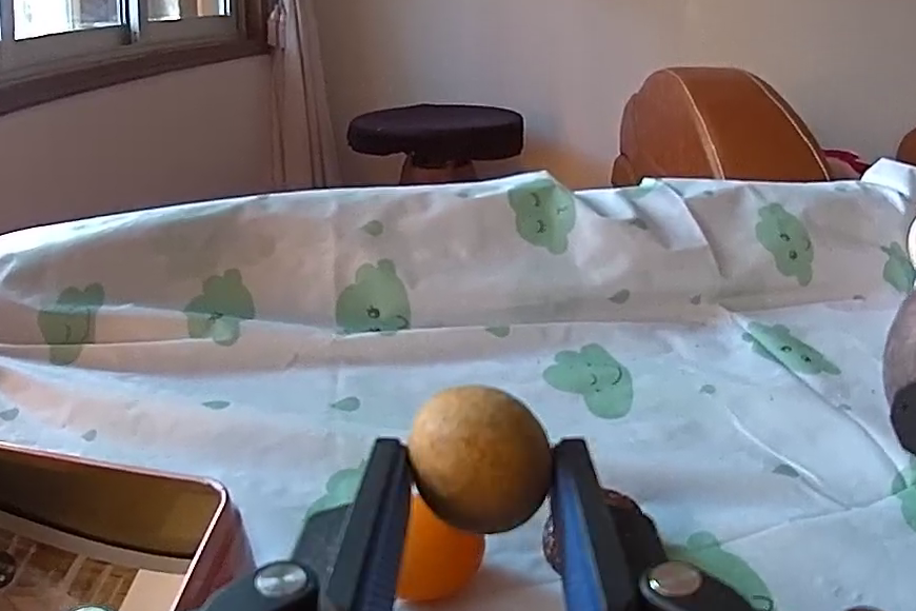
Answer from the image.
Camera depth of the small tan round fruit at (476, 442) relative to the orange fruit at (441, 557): closer.
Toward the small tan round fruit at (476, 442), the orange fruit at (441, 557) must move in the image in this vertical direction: up.
